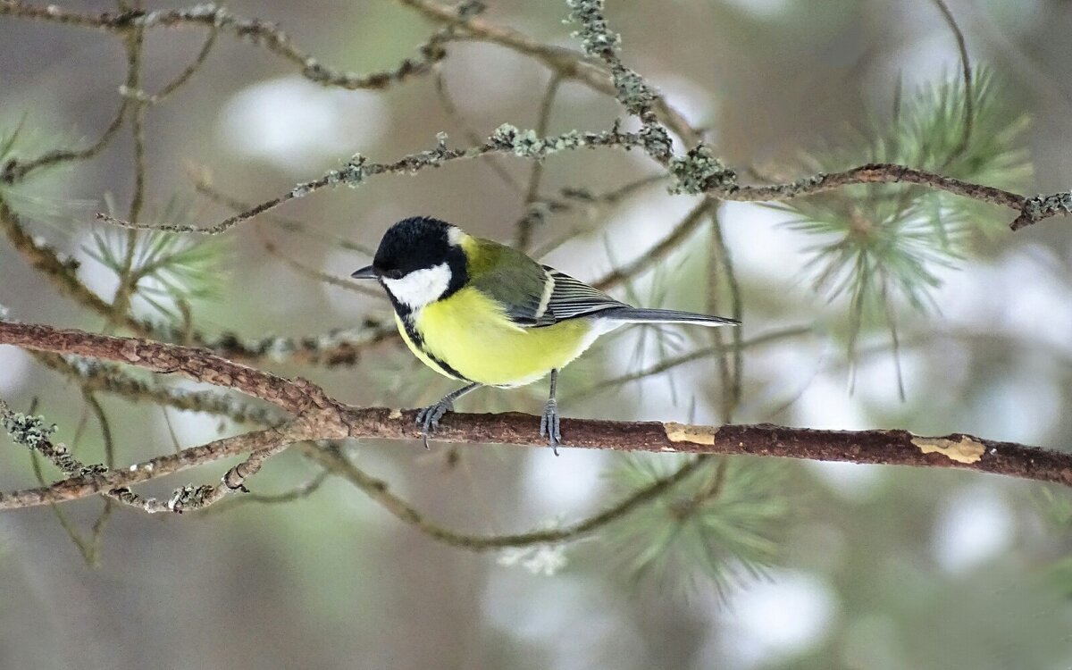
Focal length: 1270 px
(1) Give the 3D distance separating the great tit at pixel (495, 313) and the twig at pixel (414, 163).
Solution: 0.122 m
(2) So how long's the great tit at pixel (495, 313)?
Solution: 0.148 m
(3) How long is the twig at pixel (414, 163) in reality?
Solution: 0.163 m
